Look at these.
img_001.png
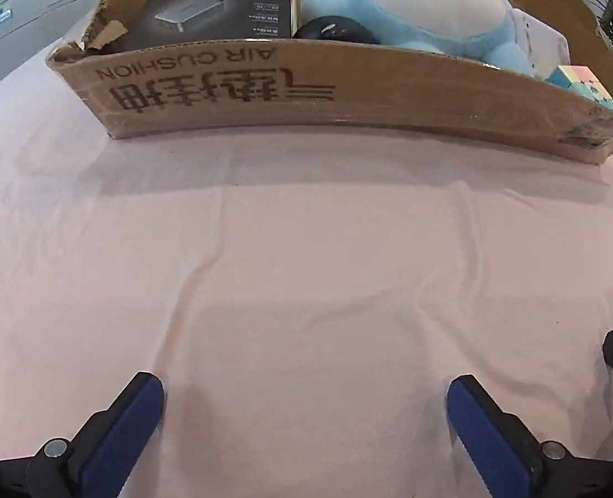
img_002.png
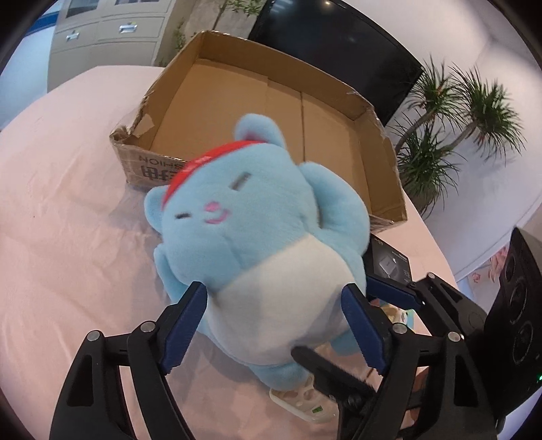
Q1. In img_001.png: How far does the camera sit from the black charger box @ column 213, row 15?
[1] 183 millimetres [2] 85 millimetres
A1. [1]

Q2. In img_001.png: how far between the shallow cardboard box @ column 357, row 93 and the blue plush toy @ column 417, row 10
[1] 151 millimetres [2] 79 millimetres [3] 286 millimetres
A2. [2]

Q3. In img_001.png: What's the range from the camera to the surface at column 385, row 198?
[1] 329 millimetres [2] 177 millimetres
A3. [2]

